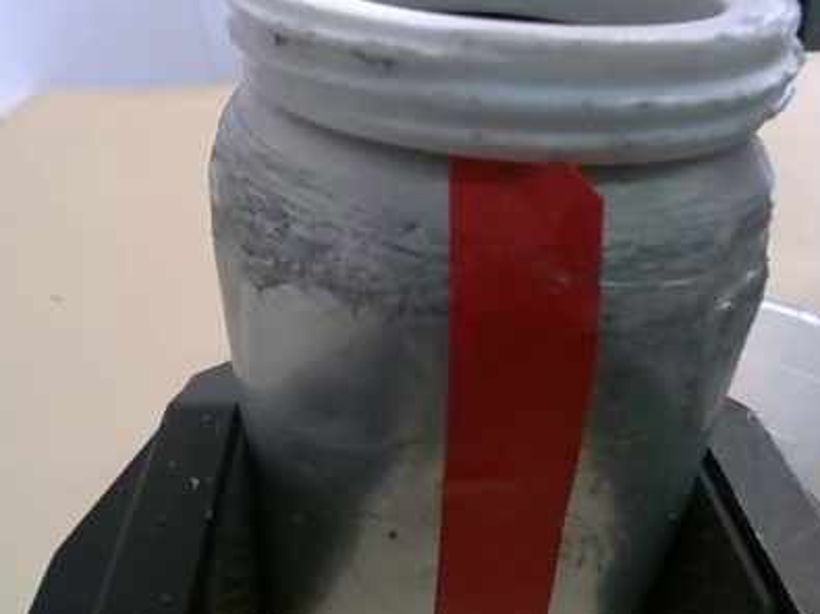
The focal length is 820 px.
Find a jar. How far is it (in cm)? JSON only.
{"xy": [490, 171], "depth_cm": 5.3}
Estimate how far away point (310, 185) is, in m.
0.057
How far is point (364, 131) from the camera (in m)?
0.054
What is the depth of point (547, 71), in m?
0.051
